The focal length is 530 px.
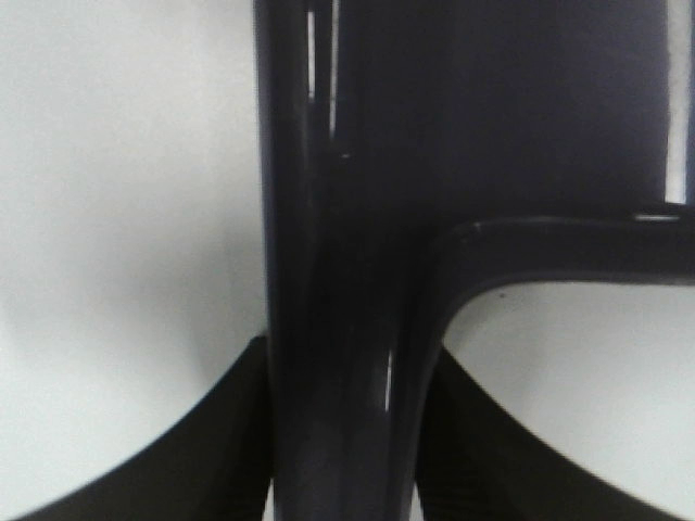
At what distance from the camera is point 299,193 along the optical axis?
10.8 centimetres

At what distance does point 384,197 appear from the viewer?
4.29 inches

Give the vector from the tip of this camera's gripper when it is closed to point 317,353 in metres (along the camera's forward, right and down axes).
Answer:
(0.001, -0.006, -0.005)

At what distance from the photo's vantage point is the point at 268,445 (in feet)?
0.341

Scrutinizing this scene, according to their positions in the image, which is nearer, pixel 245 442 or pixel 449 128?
pixel 245 442

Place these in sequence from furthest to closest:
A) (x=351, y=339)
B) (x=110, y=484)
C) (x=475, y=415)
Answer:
(x=351, y=339) → (x=475, y=415) → (x=110, y=484)

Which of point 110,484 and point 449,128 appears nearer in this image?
point 110,484

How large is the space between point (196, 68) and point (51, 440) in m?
0.102

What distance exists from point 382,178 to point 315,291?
0.029 meters

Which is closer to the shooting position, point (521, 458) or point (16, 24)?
point (521, 458)

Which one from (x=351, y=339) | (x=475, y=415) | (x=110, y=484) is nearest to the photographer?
(x=110, y=484)

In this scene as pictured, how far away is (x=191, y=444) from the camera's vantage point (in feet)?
0.249

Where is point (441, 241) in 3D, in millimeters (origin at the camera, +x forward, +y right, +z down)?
(113, 20, 1)

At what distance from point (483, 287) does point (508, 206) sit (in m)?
0.019

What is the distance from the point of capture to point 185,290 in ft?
0.390

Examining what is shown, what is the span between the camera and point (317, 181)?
107 millimetres

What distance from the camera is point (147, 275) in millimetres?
117

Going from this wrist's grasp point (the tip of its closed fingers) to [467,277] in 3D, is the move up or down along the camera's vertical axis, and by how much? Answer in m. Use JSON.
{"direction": "up", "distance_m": 0.023}

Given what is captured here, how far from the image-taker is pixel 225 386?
93mm

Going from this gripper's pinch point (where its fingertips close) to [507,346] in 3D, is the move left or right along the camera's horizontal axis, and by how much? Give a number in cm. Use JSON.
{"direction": "right", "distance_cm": 3.8}

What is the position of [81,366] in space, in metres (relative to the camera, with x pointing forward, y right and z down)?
(0.127, -0.062, 0.030)

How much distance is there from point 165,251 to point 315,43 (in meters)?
0.053

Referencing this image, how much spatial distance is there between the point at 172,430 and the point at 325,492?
0.067 meters

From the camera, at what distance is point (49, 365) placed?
12.7cm

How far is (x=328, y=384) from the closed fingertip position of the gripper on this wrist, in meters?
0.006

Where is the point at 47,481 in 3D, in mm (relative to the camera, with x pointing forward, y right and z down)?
(144, -79, 65)

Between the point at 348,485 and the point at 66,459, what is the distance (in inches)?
2.88
